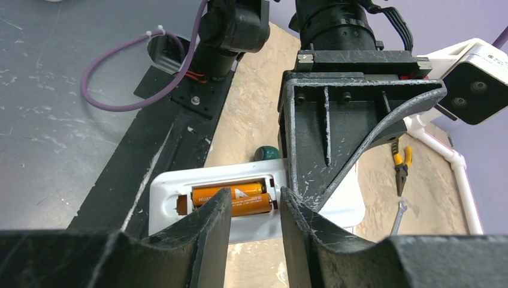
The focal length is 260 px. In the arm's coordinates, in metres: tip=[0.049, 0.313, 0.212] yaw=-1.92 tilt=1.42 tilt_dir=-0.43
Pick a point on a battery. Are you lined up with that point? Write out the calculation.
Battery: at (242, 190)
Spot straight below the gripper: (251, 196)
Gap right in the picture ≈ -0.005 m
Gap up in the picture ≈ 0.005 m
Picture right, in the arm's axes = (cos(yaw), sin(yaw)) = (cos(-1.92), sin(-1.92)) = (-0.342, -0.940)
Picture up, in the arm's axes = (-sin(yaw), cos(yaw)) = (0.940, -0.342)
Move = gap right · picture right + gap up · picture up = -0.005 · (-0.342, -0.940) + 0.005 · (0.940, -0.342) = (0.006, 0.003) m
Target = tip + move = (0.049, 0.313) + (0.006, 0.003) = (0.055, 0.316) m
Length of the move = √(0.006² + 0.003²) = 0.007 m
Lined up (within 0.02 m)? 0.007 < 0.02, so yes
